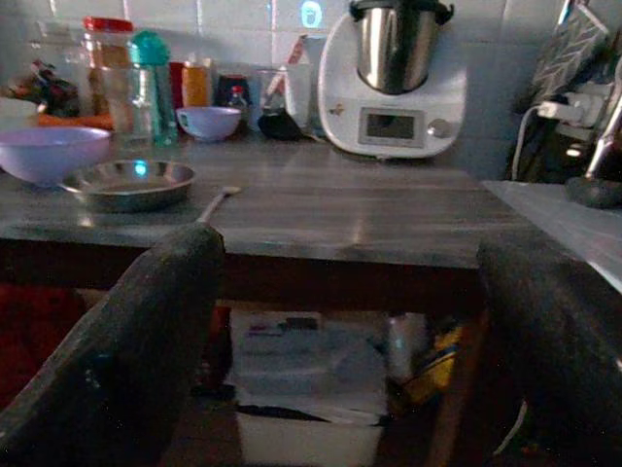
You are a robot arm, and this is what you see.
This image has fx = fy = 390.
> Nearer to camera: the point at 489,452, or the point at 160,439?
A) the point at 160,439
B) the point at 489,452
A
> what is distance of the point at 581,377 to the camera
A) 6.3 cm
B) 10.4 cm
A
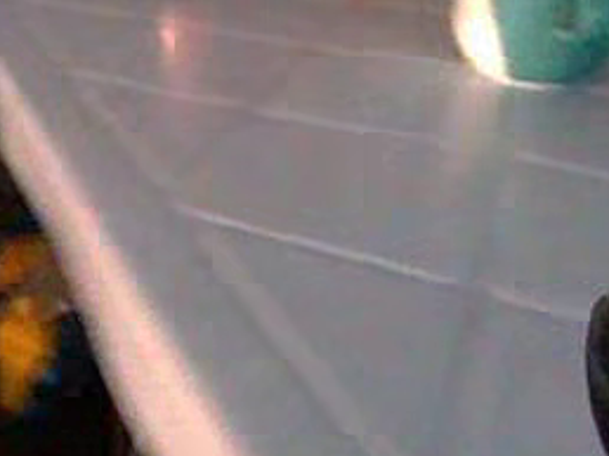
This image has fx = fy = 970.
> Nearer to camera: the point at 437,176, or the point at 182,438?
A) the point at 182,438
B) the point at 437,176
A
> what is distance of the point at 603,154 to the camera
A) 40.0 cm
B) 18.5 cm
A
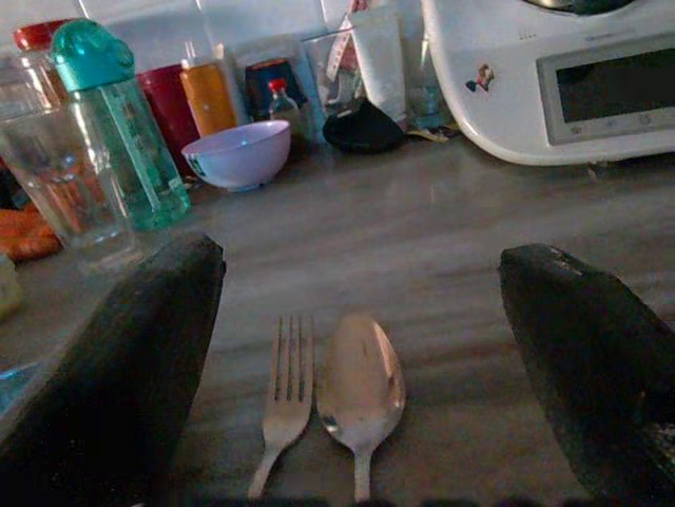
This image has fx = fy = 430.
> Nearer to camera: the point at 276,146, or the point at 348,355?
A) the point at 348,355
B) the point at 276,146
A
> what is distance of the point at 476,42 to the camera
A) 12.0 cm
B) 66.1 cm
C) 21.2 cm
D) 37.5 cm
D
